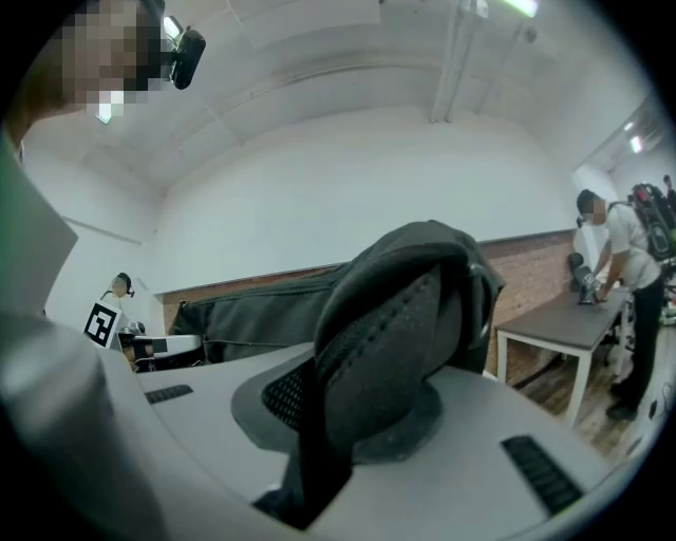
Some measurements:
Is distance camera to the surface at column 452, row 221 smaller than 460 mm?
Nope.
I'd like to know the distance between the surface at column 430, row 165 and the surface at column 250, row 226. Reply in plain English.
Straight line: 1519 mm.
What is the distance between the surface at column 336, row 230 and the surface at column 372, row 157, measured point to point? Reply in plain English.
The distance is about 680 mm.
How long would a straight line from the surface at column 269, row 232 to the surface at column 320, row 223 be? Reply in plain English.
About 403 mm.
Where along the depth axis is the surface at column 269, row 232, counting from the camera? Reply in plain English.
Roughly 1144 mm.
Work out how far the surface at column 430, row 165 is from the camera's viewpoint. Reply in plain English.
1022 mm from the camera.
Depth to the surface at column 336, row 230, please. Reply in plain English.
Depth: 1067 mm.
